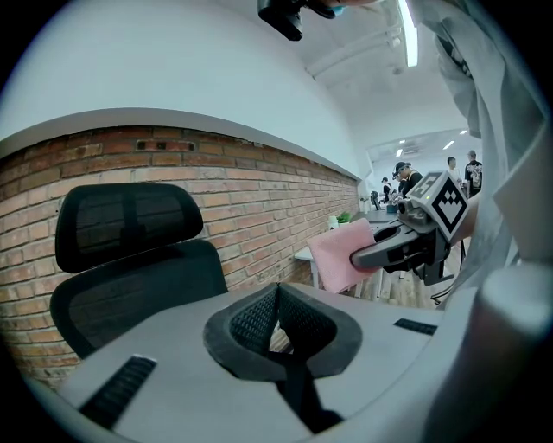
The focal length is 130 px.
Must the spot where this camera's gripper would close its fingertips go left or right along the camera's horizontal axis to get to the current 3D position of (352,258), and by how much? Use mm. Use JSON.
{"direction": "right", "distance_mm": 111}

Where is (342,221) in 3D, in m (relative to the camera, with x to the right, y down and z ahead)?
(0.625, 0.012, 1.161)

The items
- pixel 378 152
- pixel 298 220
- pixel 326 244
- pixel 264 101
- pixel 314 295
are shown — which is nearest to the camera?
pixel 314 295

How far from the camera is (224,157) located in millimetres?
562

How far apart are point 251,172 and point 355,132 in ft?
10.86

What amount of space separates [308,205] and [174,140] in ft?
3.13

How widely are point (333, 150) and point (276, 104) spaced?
0.86 meters

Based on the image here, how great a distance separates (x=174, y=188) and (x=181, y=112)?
0.890 feet

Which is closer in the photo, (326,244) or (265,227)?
(326,244)

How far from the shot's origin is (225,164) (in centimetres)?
56.5

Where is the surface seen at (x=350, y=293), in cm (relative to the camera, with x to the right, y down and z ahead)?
(87.7, 87.2, 131.6)

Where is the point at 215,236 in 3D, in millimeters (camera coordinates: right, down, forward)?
(-259, 68, 521)

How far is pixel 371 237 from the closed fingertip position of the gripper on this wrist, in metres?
0.17

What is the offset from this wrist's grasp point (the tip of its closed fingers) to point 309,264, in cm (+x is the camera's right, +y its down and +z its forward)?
(26.1, 30.4, 90.8)

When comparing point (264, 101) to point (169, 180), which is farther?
point (264, 101)

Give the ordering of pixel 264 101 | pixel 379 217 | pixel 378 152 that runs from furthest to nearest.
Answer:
pixel 378 152 → pixel 379 217 → pixel 264 101

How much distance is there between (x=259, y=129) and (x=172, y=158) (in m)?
0.40

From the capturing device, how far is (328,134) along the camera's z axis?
1209 mm

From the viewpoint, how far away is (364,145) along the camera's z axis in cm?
251.5

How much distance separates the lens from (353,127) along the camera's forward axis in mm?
2481

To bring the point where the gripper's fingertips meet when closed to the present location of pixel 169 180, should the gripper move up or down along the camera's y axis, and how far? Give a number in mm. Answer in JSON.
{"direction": "up", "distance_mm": 205}

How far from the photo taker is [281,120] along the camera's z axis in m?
0.65

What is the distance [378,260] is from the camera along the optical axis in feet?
0.52

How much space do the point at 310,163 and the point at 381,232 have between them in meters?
1.10

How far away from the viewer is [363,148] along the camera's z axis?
8.239 ft

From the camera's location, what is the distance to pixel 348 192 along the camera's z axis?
203.0 cm

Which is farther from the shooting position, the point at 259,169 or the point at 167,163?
the point at 259,169
